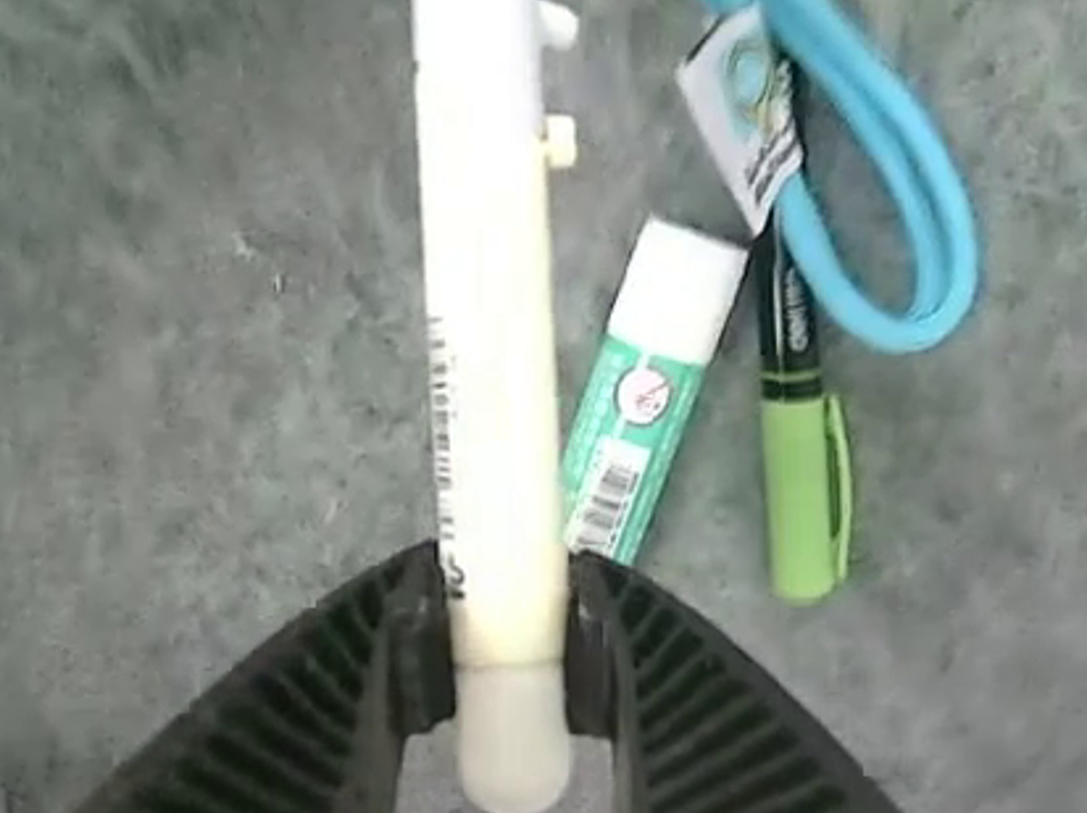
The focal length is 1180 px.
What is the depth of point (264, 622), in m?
0.234
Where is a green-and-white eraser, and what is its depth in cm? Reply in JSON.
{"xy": [648, 395], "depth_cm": 21.2}
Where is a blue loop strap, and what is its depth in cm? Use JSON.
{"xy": [880, 153], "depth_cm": 21.8}
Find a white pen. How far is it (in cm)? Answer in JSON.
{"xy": [482, 214], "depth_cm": 12.5}
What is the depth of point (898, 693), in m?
0.247
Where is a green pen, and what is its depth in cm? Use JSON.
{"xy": [798, 411], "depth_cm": 22.3}
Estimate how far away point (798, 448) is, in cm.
22.4
